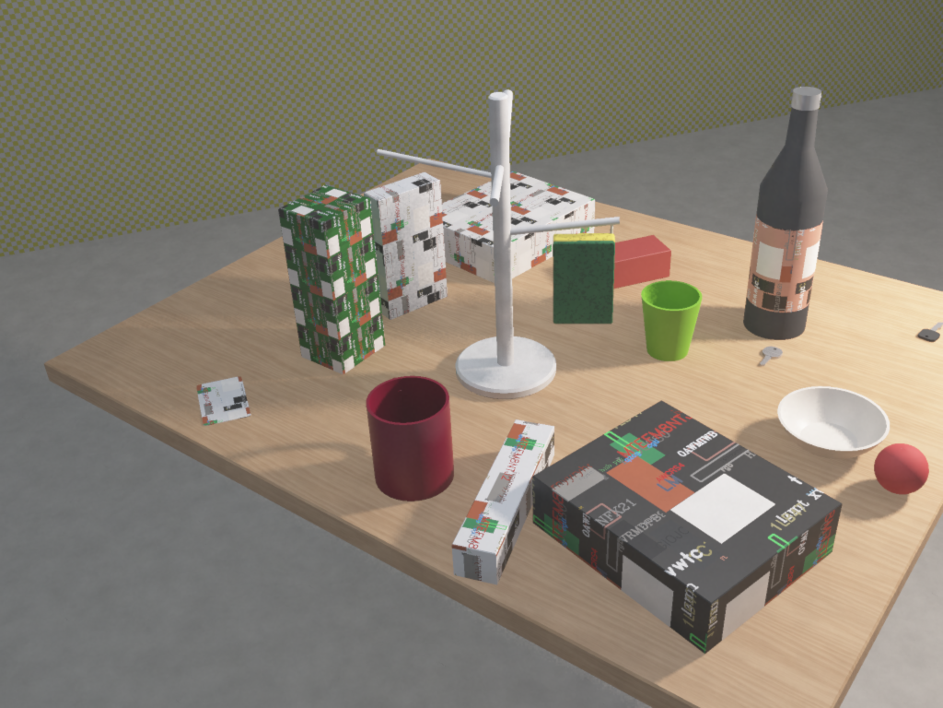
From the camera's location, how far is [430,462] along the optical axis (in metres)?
1.013

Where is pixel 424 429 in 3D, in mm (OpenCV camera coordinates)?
(-45, 73, 989)

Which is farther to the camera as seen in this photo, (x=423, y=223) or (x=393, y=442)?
(x=423, y=223)

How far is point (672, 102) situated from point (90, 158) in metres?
2.135

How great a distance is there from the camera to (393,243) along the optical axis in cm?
128.1

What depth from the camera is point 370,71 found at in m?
3.469

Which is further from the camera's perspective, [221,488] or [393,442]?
[221,488]

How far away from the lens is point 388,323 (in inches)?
52.25

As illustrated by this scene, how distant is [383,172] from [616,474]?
9.372 feet

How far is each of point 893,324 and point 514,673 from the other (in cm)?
96.8

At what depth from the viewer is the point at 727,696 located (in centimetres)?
82.1

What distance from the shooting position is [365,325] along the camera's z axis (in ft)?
4.053

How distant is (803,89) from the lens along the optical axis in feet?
3.690

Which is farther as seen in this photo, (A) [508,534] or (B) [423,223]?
(B) [423,223]

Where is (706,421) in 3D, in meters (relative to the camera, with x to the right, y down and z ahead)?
(0.260, 0.075, 1.124)

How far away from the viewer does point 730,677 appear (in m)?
0.837

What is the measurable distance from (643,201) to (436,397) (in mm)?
2613
